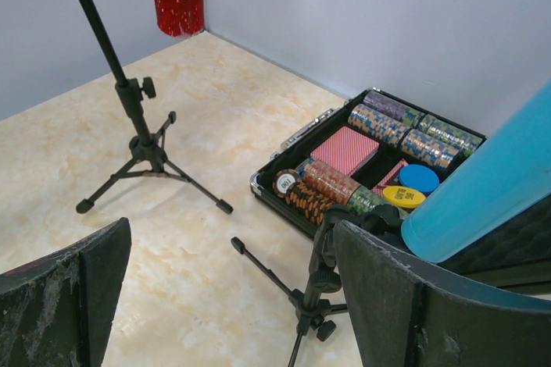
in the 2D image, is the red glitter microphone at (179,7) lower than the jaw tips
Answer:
No.
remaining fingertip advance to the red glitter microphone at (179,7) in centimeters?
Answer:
The red glitter microphone at (179,7) is 20.0 cm ahead.
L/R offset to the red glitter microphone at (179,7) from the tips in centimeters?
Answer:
Approximately 4.5 cm left.
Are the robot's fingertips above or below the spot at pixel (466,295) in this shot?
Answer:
In the shot, the robot's fingertips are above the spot at pixel (466,295).
